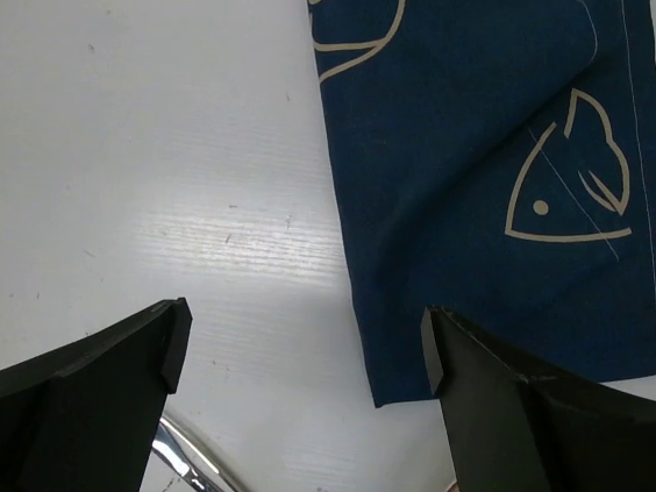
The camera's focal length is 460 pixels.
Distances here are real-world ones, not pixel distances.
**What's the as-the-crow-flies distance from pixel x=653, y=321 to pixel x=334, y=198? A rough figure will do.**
It's about 25 centimeters.

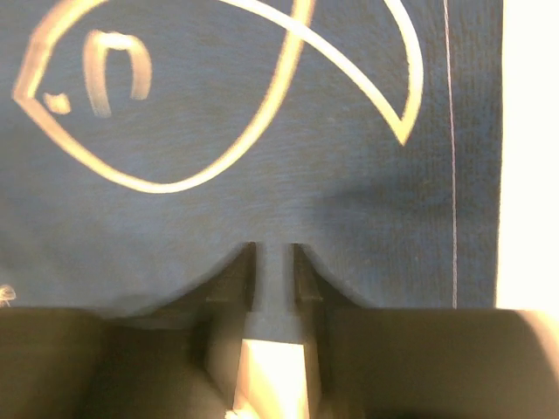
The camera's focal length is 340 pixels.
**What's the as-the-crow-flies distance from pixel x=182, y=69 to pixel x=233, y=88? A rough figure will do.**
It's about 3 centimeters.

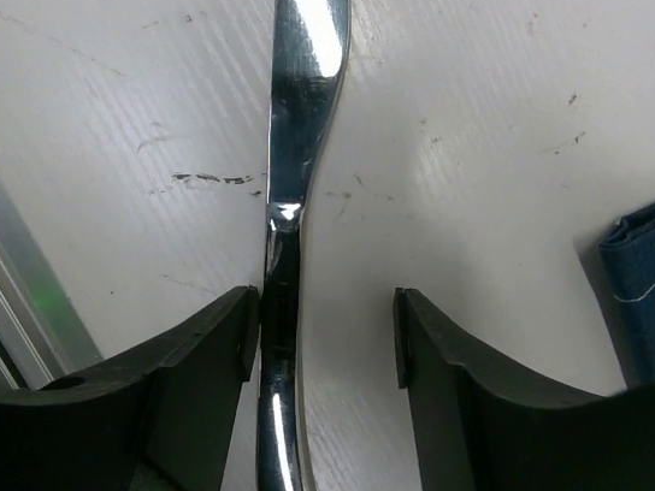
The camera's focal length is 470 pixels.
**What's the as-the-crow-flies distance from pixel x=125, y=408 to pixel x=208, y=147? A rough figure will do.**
It's about 9 centimeters.

